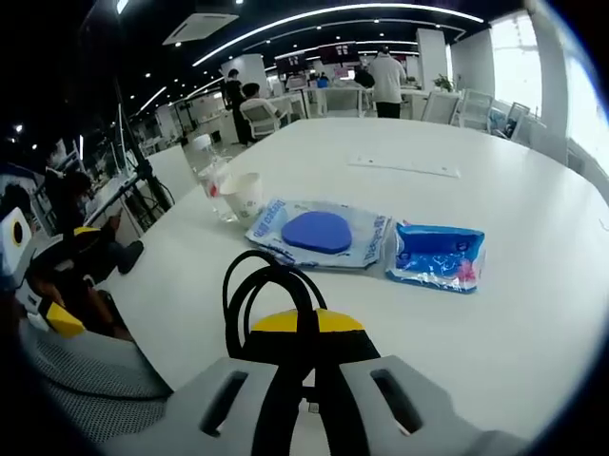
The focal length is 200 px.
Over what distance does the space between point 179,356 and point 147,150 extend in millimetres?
6078

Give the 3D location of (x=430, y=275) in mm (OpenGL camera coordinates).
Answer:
(155, -66, -215)

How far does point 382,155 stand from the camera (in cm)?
51.4

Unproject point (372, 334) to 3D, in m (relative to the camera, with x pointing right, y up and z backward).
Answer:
(0.069, -0.119, -0.185)

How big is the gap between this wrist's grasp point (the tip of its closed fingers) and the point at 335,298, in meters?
0.109

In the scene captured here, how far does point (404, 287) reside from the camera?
219mm

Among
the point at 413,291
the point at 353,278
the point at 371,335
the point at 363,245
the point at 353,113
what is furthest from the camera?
the point at 353,113

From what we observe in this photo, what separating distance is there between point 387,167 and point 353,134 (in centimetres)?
30.9

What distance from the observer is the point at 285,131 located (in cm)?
88.7

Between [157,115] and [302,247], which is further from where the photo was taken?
[157,115]

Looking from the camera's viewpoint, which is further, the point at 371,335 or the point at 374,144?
the point at 374,144

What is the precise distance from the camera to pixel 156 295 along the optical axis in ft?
0.866

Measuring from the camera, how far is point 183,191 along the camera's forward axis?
179.7 centimetres

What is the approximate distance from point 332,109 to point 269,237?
218.1 cm

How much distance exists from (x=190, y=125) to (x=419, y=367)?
6.485m

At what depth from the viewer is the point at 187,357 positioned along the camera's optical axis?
0.181 m

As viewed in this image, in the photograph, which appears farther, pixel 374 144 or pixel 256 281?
pixel 374 144

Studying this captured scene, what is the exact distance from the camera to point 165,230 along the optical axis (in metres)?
0.419

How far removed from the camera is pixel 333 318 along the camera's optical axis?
94 mm

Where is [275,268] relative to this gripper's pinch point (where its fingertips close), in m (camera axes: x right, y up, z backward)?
(-0.036, 0.022, -0.021)

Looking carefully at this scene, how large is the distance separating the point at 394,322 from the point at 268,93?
19.485ft

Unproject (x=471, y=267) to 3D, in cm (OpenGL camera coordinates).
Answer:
(22.2, -5.9, -20.2)

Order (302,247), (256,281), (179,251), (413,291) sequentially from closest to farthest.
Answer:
1. (256,281)
2. (413,291)
3. (302,247)
4. (179,251)

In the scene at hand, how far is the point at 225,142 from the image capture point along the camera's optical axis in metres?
4.229

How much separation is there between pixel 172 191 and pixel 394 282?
6.969 ft

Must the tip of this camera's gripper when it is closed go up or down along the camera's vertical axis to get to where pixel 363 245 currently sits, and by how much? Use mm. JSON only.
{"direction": "up", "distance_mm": 25}

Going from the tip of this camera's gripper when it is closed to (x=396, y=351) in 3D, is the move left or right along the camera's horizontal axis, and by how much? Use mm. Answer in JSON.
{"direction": "right", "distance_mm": 80}
